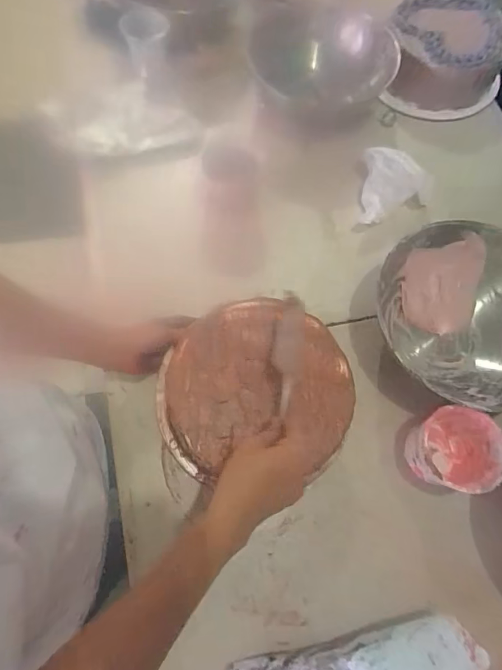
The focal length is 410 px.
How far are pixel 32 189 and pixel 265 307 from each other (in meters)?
0.426

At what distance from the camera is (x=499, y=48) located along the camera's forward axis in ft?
2.228

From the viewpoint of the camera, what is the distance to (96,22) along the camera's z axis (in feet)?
2.694

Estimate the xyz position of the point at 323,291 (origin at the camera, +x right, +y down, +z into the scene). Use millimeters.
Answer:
(103, -63, 599)

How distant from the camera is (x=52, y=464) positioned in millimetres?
290

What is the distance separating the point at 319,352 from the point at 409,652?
1.002 ft

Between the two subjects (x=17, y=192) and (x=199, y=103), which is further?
(x=199, y=103)

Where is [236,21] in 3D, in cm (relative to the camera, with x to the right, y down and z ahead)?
(-2.9, -57.5, 76.9)

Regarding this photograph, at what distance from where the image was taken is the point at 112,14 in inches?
31.27

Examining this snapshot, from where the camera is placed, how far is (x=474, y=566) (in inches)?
19.01

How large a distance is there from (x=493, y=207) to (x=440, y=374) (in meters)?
0.300

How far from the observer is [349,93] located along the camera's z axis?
708 mm

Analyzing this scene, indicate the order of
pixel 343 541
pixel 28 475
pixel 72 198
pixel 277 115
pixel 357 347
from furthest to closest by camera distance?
pixel 277 115, pixel 72 198, pixel 357 347, pixel 343 541, pixel 28 475

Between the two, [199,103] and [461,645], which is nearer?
[461,645]

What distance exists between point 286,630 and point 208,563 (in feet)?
0.728

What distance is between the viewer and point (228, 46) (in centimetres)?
73.0

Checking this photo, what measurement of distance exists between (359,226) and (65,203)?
452 mm

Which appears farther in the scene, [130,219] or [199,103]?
[199,103]

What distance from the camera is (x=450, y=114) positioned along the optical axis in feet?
2.295

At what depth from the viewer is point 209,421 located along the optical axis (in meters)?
0.432

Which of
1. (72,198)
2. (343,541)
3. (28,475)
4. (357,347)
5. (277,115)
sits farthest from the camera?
(277,115)

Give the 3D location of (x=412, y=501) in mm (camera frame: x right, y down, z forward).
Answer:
(195, 202, 505)

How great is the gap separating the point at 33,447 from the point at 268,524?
0.309 metres
